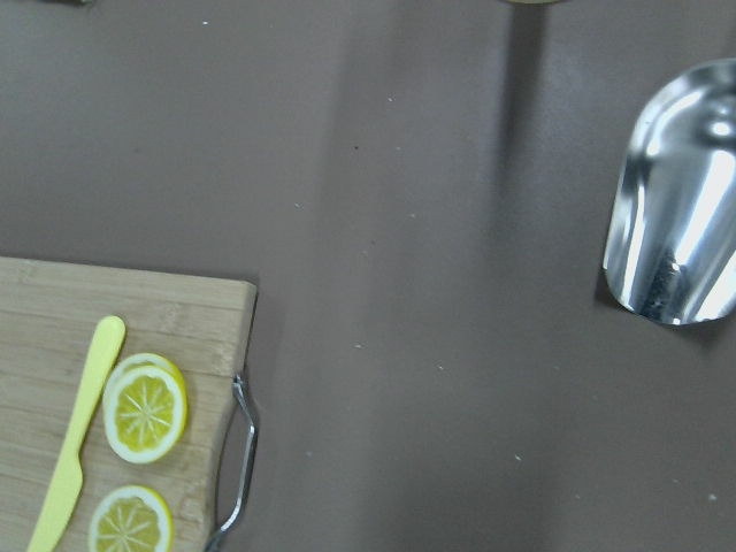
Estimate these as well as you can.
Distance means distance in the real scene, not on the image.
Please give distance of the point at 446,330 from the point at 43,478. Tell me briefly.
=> The distance is about 293 mm.
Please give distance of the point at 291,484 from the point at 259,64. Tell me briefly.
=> The distance is about 315 mm.
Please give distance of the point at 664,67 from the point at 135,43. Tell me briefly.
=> The distance is about 416 mm.
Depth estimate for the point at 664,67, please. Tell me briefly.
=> It's 350 mm away.
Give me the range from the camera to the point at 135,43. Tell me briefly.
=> It's 457 mm away.
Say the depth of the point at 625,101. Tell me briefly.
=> That's 350 mm.
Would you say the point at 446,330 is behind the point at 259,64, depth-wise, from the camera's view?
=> no
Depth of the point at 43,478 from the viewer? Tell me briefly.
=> 362 mm, roughly.
